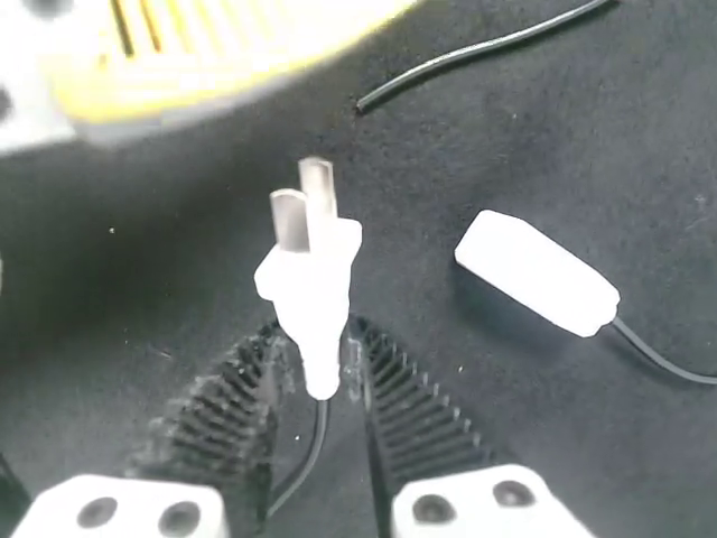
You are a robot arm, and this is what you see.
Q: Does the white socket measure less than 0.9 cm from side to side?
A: no
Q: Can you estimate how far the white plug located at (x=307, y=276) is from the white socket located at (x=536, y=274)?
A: 8.1 cm
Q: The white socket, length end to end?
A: 5.4 cm
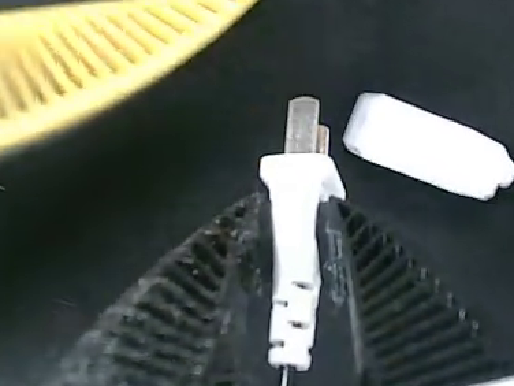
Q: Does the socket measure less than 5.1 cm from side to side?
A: yes
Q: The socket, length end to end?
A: 5.7 cm
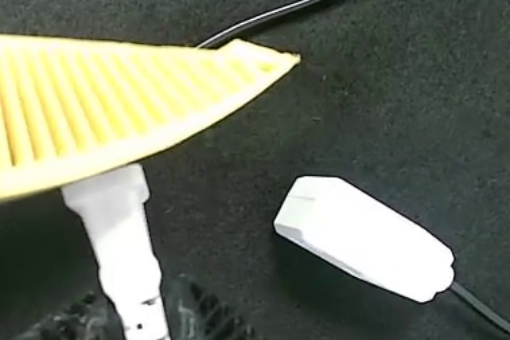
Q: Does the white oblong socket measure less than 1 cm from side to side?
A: no
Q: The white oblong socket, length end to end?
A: 5.4 cm
